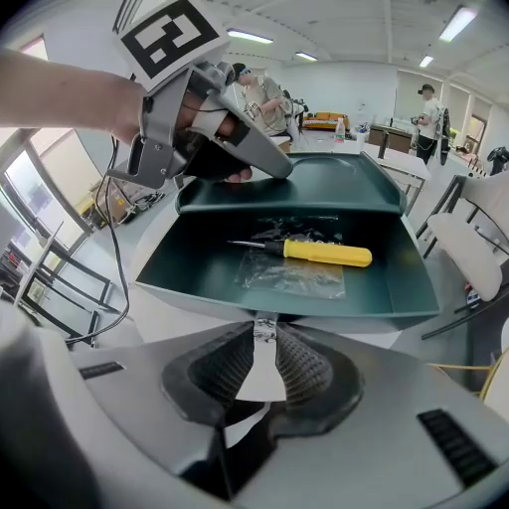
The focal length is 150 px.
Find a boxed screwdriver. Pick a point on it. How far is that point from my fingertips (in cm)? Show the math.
Where the fingertips would meet: pixel (259, 320), depth ~ 10.7 cm
Boxed screwdriver: pixel (325, 254), depth ~ 15.4 cm
Ahead = object depth - fingertip depth = 15.4 - 10.7 = 4.7 cm
Right of the fingertips ~ 6.8 cm
Down from the fingertips ~ -4.8 cm
Distance = sqrt(ahead**2 + right**2 + down**2) = sqrt(4.7**2 + 6.8**2 + (-4.8)**2) = 9.6 cm
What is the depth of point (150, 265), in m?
0.126
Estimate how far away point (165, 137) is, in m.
0.080
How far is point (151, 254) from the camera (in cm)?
12.8
